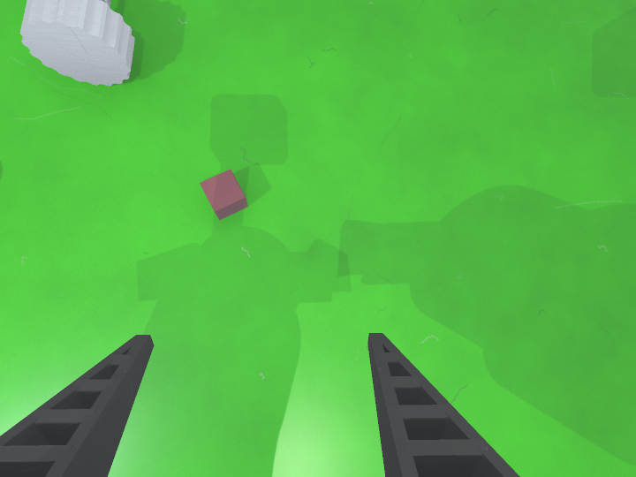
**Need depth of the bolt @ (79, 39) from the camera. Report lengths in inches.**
About 6.8 inches.

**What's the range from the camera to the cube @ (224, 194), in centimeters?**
About 18.6 centimeters from the camera.

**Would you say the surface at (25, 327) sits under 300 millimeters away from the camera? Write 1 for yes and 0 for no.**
1

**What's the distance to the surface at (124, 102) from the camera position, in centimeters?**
It's roughly 20.8 centimeters from the lens.

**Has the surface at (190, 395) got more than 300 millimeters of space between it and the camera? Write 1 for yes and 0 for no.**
0

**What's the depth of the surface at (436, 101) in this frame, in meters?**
I'd estimate 0.234 meters.

